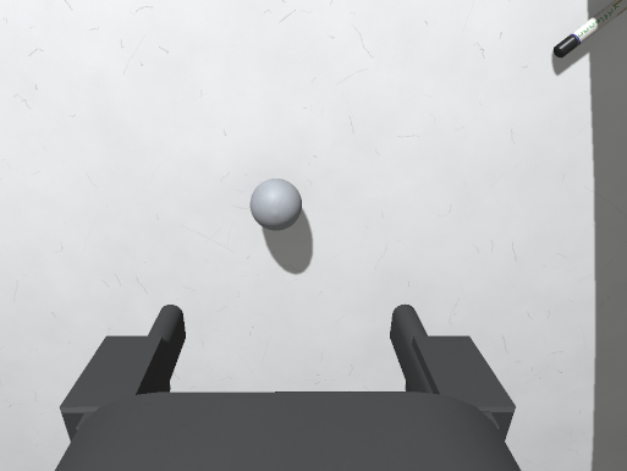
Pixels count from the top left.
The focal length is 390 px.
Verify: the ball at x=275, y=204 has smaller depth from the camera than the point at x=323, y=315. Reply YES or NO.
YES.

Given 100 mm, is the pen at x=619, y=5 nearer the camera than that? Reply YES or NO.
NO.

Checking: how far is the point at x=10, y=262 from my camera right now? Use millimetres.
302 mm.

